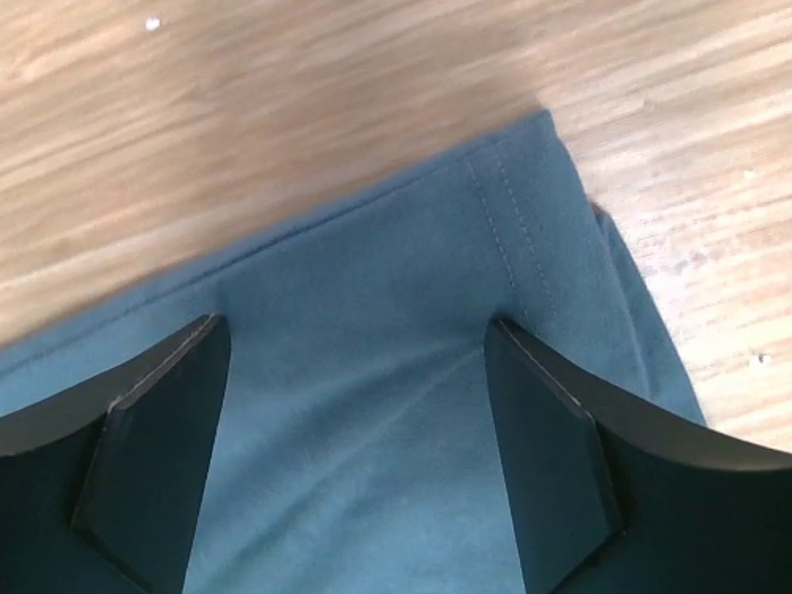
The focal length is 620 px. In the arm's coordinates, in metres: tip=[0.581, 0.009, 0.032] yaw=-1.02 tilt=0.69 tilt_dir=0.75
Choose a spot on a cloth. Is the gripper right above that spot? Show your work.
Cloth: at (356, 512)
Going straight down, the gripper lands at: (358, 322)
Gap right in the picture ≈ 0.000 m
Gap up in the picture ≈ -0.057 m
Picture right, in the arm's axes = (cos(yaw), sin(yaw)) = (cos(-1.02), sin(-1.02)) = (0.523, -0.852)
Picture up, in the arm's axes = (-sin(yaw), cos(yaw)) = (0.852, 0.523)
Move = gap right * picture right + gap up * picture up = 0.000 * (0.523, -0.852) + (-0.057) * (0.852, 0.523) = (-0.049, -0.030) m
New position = tip + move = (0.581, 0.009) + (-0.049, -0.030) = (0.532, -0.021) m
Length of the move = sqrt((-0.049)^2 + (-0.030)^2) = 0.057 m
Lined up (within 0.02 m)? 0.057 >= 0.02, so no
